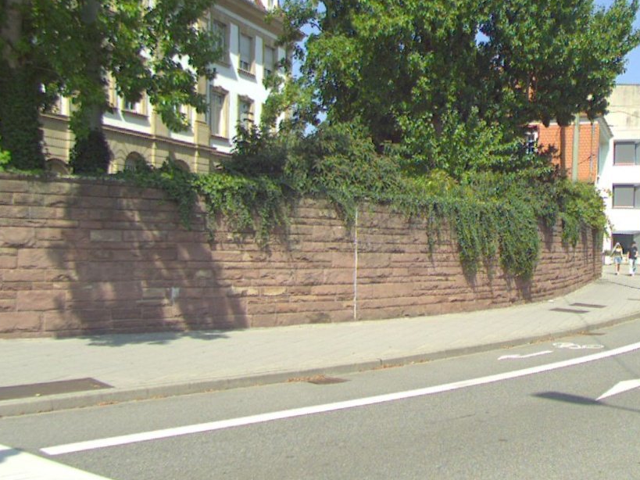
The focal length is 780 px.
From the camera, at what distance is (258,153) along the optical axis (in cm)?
1646

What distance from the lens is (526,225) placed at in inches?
758

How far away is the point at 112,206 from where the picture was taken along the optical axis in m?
12.3

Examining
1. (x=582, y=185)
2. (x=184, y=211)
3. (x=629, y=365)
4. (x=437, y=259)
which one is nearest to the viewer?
(x=629, y=365)

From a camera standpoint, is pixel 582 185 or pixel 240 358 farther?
pixel 582 185

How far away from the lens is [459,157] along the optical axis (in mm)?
25165

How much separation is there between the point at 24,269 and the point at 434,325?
701cm

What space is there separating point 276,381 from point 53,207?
4682mm

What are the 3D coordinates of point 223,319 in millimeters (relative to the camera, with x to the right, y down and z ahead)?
(-1592, 1295, 13299)

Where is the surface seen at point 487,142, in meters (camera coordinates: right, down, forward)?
(5.43, -3.02, 24.72)

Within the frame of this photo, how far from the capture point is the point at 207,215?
13.0m

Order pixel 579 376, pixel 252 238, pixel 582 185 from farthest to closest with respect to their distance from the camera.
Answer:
pixel 582 185
pixel 252 238
pixel 579 376

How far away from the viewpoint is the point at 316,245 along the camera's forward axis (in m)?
14.4

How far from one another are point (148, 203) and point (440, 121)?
15.2 metres

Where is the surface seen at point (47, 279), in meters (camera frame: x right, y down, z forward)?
(-4.00, 0.56, 11.89)

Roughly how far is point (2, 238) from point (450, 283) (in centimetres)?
928

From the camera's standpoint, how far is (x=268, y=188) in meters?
13.6

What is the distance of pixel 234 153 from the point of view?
18284 millimetres

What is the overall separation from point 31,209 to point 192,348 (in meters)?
3.15

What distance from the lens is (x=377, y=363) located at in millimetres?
10715

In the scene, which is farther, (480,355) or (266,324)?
(266,324)

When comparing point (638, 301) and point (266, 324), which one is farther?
point (638, 301)

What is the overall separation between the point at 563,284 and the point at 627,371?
1410cm
